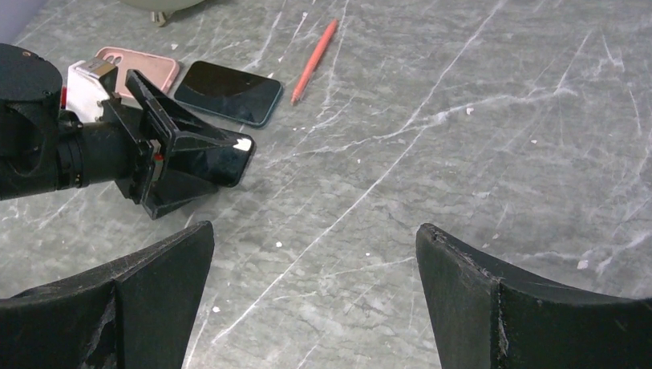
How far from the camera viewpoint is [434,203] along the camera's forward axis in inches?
14.62

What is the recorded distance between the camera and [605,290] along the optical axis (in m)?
0.313

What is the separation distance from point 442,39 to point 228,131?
0.302 metres

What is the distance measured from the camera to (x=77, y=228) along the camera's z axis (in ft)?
1.449

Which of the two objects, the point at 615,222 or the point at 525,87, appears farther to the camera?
the point at 525,87

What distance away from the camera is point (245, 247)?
391 millimetres

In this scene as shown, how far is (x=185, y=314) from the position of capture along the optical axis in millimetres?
121

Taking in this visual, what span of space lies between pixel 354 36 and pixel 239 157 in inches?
9.01

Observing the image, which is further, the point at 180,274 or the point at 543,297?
the point at 180,274

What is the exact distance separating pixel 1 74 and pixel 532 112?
472 millimetres

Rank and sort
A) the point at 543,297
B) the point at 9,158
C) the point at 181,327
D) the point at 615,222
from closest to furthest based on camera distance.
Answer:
the point at 543,297 < the point at 181,327 < the point at 9,158 < the point at 615,222

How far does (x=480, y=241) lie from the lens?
349 mm

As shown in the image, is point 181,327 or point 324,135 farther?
point 324,135

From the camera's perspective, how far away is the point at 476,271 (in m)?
0.089

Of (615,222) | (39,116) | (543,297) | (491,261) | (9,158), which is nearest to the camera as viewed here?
(543,297)

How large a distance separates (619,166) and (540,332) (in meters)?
0.393

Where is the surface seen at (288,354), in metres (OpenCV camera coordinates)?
(-0.037, 0.168, 0.342)

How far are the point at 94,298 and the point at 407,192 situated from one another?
13.30 inches

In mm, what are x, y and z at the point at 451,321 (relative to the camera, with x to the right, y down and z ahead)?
(38, 42, 106)

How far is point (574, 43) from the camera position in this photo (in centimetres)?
41.2

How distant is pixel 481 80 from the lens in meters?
0.416

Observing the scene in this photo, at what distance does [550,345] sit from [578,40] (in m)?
0.485

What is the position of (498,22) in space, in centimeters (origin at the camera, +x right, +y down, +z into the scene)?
(22.1, -20.7, 44.2)
